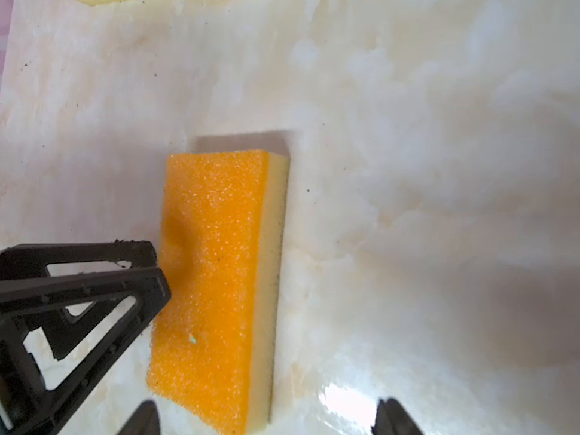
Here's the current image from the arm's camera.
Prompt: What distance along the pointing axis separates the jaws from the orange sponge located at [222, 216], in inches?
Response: 3.9

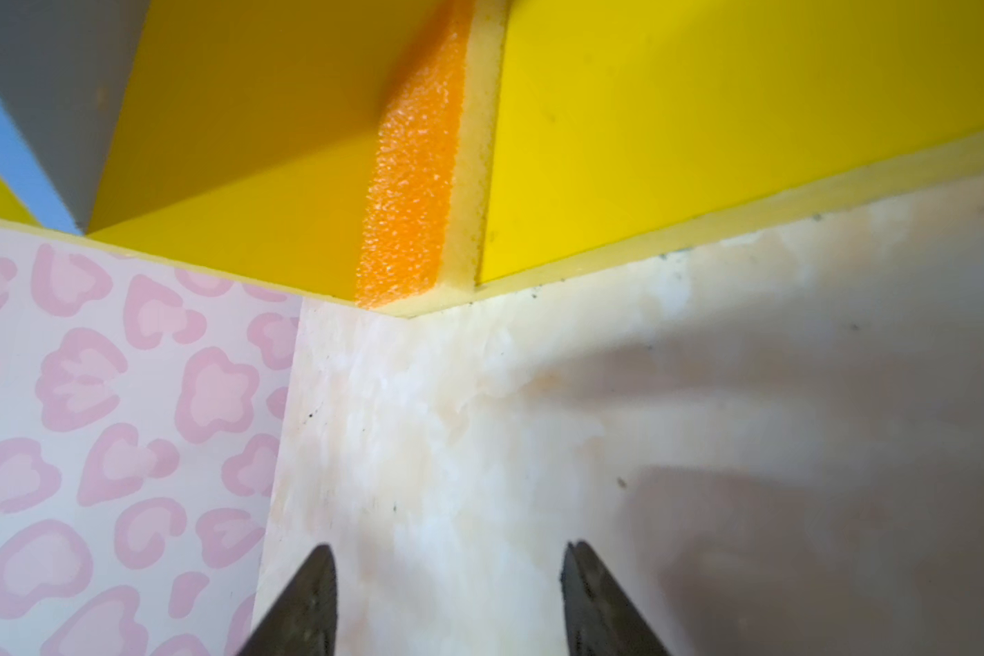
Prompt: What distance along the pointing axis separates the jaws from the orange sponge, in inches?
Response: 4.5

